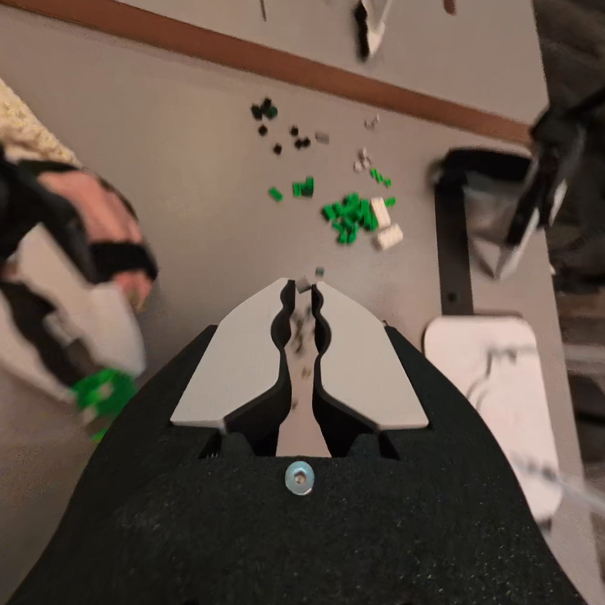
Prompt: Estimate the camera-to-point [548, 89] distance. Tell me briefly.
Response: Point [548, 89] has a depth from the camera of 1560 millimeters.

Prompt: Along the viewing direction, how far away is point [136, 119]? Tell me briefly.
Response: The camera is separated from point [136, 119] by 259 millimeters.

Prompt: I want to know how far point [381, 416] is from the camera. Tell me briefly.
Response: Along the camera's viewing axis, point [381, 416] is 64 millimeters out.

